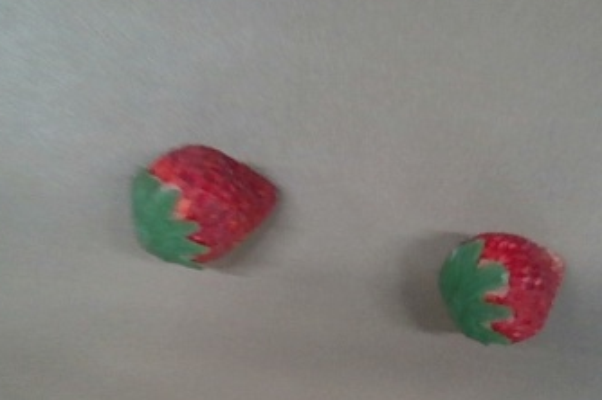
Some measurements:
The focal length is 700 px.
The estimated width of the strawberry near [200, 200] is 32 mm.
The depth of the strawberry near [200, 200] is 172 mm.
